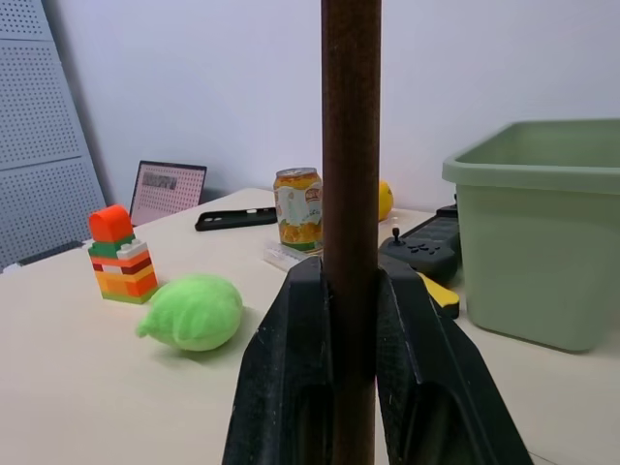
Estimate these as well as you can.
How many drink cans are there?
There is one drink can.

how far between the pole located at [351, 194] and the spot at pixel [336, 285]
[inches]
0.8in.

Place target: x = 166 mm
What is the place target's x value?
The place target's x value is 166 mm.

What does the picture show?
A black gripper holds a dark brown rod upright in front of a pale table with a can, toy bricks, a soft green object, a green bin and other items.

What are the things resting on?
A pale, smooth tabletop.

